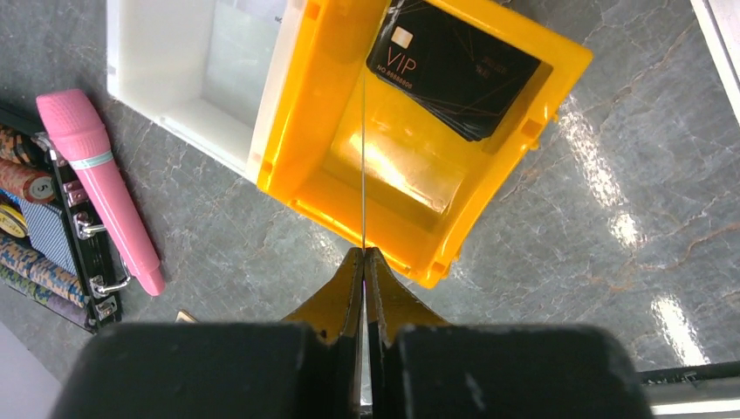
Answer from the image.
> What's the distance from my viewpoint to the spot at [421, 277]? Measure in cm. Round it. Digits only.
23
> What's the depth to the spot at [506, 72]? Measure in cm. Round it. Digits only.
21
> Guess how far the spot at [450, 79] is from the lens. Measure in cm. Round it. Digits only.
22
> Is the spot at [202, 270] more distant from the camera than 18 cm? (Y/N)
Y
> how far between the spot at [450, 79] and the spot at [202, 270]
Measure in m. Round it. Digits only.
0.34
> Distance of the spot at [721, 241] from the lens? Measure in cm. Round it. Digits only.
22
